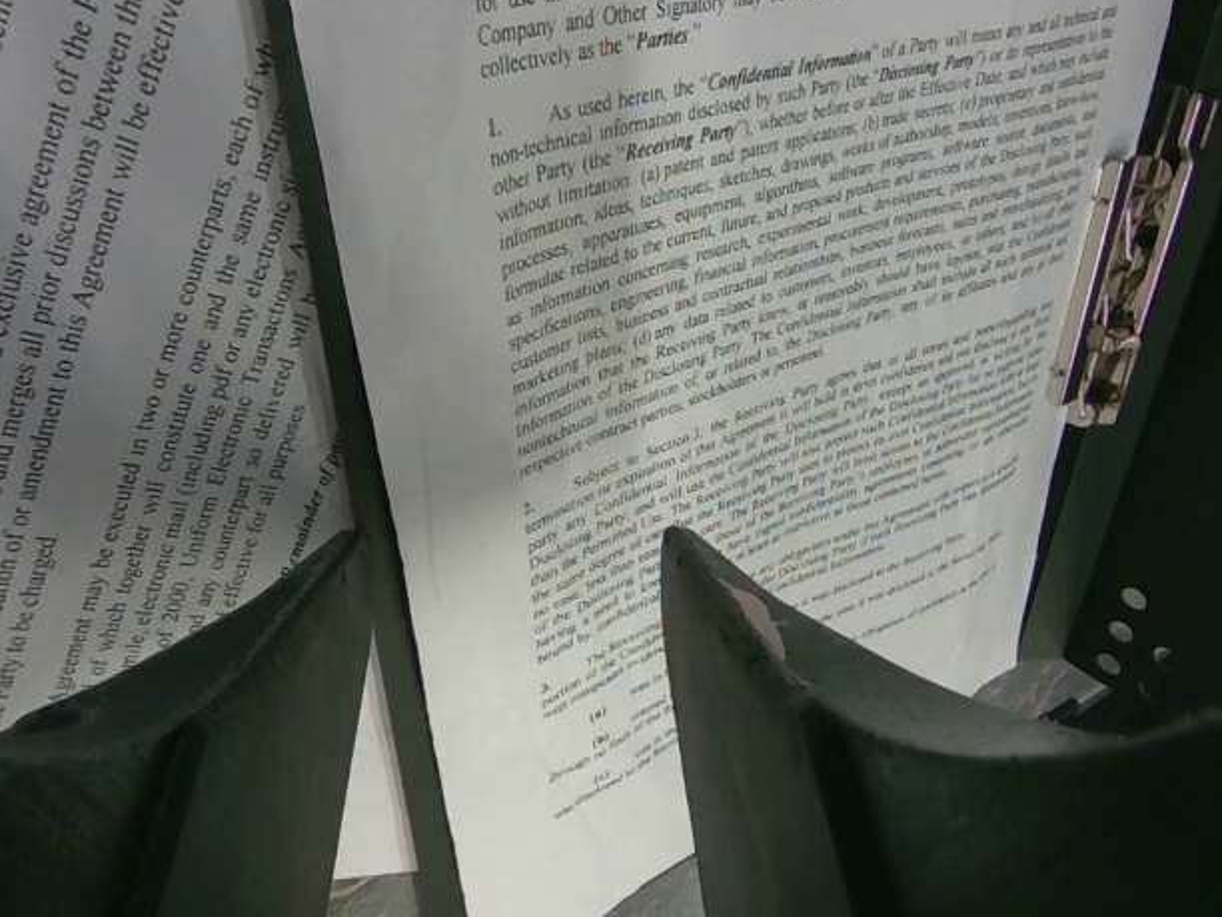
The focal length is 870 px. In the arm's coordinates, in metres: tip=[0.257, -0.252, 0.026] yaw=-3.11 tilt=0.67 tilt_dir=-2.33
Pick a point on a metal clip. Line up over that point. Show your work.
Metal clip: pixel (1143, 182)
Going straight down, the gripper lands at: (471, 507)
Gap right in the picture: about 0.193 m
Gap up in the picture: about 0.046 m
Picture right, in the arm's axes = (cos(yaw), sin(yaw)) = (cos(-3.11), sin(-3.11)) = (-1.000, -0.032)
Picture up, in the arm's axes = (-sin(yaw), cos(yaw)) = (0.032, -1.000)
Move = gap right * picture right + gap up * picture up = 0.193 * (-1.000, -0.032) + 0.046 * (0.032, -1.000) = (-0.192, -0.052) m
Goal = tip + move = (0.257, -0.252) + (-0.192, -0.052) = (0.065, -0.304) m
Distance to move = sqrt((-0.192)^2 + (-0.052)^2) = 0.199 m
Lined up already (within 0.02 m)? 0.199 >= 0.02, so no
